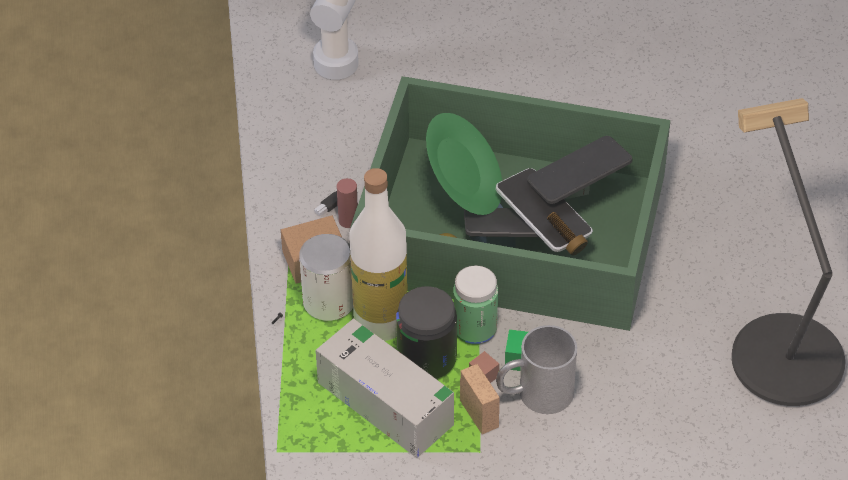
The camera sees the mug seen at column 544, row 370 at a depth of 2.89 meters.
Checking the box seen at column 479, row 399 against the spot at pixel column 290, row 56, the one with less depth is the box seen at column 479, row 399.
Measured from the camera, the bottle seen at column 378, row 260 is 2.92 meters away.
Relative to the camera, the spot at pixel column 496, row 153 sits at a depth of 3.28 meters.
Between the phone seen at column 579, row 169 and the bottle seen at column 378, row 260, the distance is 0.37 meters.
As the crow flies, the mug seen at column 544, row 370 to the spot at pixel column 107, row 68 is 1.91 meters.
